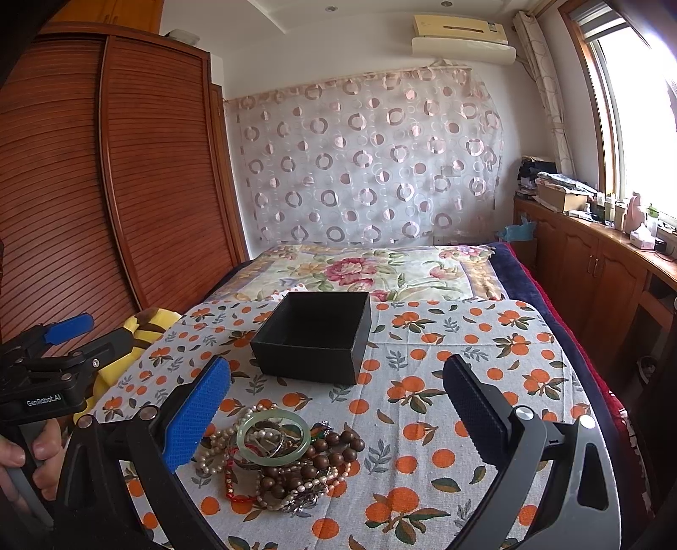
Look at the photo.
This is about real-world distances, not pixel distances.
How far is it from the point at 279,256 over to the point at 165,262? Tell me briefly.

26.8 inches

What's the depth to the point at 488,405? Tell me briefly.

Somewhere near 2.7 inches.

Can you tell if the point at 156,161 is more than 16 inches away from the camera? (Y/N)

Y

what depth is the point at 229,455 at
Tell me briefly.

Roughly 8.2 inches.

how far behind the point at 165,262, depth-wise, is the point at 240,223? Tell me briefly.

Looks like 53.8 inches.

In this photo, does the point at 467,98 lie less than 140 inches from the point the shot was taken from? (Y/N)

Y

Give the 3D distance separating the point at 467,98 and the point at 229,455. Tell me briefly.

Looks like 94.8 inches.

Distance of the point at 279,256 from camera < 80 inches? (Y/N)

Y

